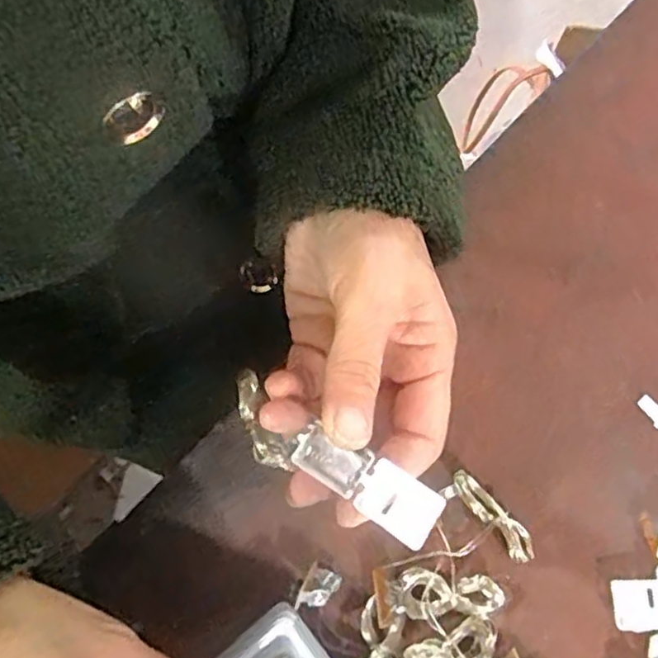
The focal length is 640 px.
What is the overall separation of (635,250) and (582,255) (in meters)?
0.029

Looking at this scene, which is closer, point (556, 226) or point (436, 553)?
point (436, 553)

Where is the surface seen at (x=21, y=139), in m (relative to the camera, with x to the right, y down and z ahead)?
(-0.096, -0.060, 0.201)

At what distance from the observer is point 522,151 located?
13.01 inches

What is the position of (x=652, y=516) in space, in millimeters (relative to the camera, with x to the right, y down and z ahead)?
(153, 88, 299)

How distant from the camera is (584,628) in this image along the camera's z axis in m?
0.291

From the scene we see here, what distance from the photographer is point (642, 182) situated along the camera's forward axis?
331mm

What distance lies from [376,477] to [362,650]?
0.337 feet

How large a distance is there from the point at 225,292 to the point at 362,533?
0.545ft

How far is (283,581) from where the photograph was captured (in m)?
0.294

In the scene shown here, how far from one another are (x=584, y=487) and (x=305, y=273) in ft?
0.545

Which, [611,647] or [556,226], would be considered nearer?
[611,647]

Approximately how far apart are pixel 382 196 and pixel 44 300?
9.36 inches

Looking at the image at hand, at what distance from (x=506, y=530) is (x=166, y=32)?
23.9 cm

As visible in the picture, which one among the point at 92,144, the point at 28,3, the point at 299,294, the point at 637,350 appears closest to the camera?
the point at 28,3

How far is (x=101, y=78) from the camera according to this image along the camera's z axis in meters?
0.191

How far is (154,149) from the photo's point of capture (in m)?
0.235

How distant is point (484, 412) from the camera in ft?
1.009

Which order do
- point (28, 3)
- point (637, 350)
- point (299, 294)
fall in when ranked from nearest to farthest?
point (28, 3), point (299, 294), point (637, 350)

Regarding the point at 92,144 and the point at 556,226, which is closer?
the point at 92,144

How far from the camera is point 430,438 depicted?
245mm

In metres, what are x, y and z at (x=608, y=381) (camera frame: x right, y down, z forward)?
(0.138, 0.026, 0.311)

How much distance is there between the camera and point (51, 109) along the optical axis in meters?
0.193
